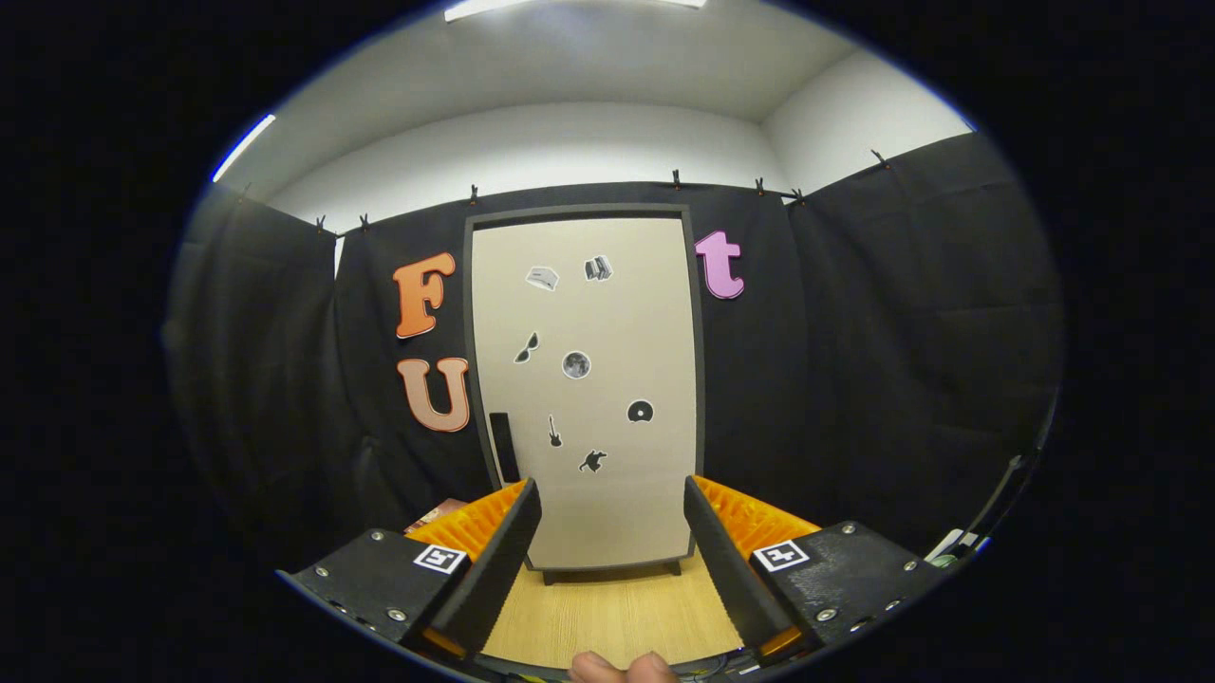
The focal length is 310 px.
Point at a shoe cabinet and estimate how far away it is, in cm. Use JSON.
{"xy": [586, 379], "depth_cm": 52.5}
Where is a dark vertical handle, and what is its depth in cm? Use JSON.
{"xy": [503, 446], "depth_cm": 51.8}
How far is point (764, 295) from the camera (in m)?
1.176
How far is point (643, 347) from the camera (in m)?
0.527
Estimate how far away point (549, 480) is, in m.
0.533
